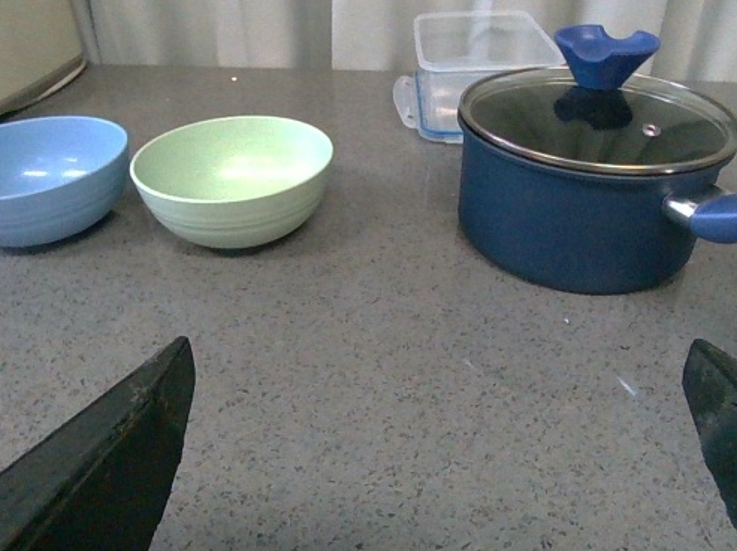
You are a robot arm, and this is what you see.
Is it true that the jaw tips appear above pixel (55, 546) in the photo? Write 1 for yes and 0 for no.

1

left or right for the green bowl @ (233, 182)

left

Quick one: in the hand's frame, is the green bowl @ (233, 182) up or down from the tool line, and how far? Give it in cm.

down by 13.4

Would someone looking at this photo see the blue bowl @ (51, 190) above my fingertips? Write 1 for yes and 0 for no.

1

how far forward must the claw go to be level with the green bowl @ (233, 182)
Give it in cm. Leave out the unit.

33.4

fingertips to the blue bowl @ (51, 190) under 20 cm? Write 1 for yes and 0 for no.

0

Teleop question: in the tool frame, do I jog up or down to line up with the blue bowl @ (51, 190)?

down

